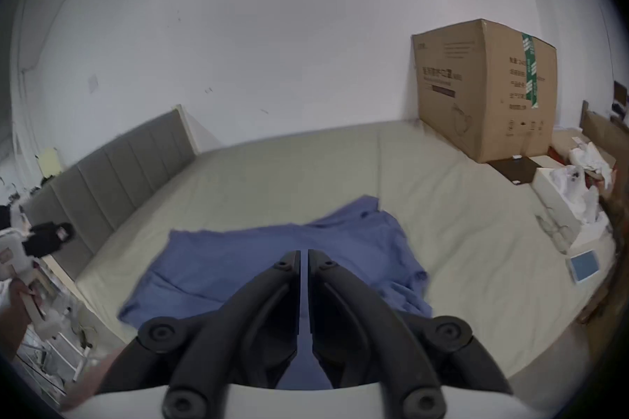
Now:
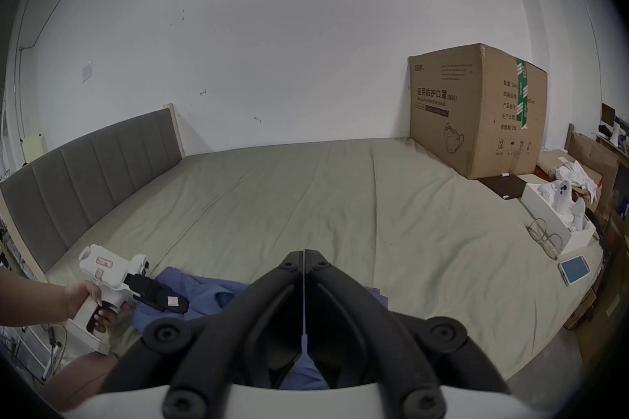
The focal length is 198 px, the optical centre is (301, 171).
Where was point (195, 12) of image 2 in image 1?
[190, 13]
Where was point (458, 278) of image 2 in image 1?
[458, 273]
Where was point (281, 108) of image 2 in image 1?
[286, 98]
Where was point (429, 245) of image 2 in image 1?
[431, 237]
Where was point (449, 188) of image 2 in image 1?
[456, 175]
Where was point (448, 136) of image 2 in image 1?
[456, 117]
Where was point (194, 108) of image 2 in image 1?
[201, 107]
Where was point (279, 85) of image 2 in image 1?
[282, 75]
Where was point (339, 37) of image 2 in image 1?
[337, 21]
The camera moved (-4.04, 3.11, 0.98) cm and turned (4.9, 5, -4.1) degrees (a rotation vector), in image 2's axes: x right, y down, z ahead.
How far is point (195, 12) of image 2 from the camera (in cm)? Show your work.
Same point in image 1: (190, 13)
Lens distortion: too large to triangulate
Depth ~ 86.2 cm
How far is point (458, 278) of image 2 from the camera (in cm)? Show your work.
Same point in image 1: (458, 273)
Lens distortion: too large to triangulate
Depth ~ 26.0 cm
